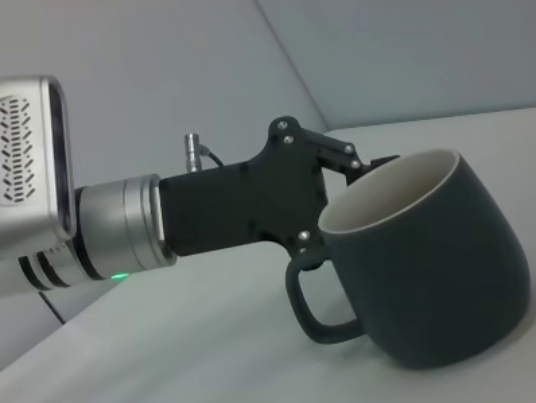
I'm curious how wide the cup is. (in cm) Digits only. 13.0
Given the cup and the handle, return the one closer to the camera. cup
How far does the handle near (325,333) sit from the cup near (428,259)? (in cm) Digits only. 10.1
